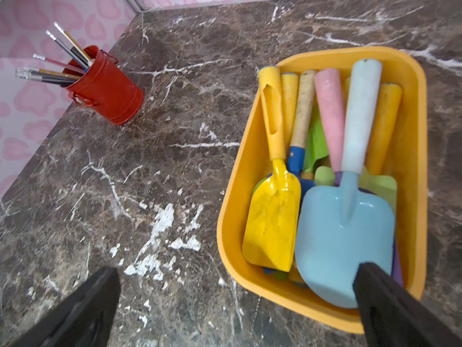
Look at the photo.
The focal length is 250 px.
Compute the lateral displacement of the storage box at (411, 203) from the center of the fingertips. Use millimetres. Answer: Right 143 mm.
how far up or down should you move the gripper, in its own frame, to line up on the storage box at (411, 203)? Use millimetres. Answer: Down 42 mm.
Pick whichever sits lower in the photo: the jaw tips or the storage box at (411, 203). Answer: The jaw tips.
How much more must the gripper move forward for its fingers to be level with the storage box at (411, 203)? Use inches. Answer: 3.7 in.
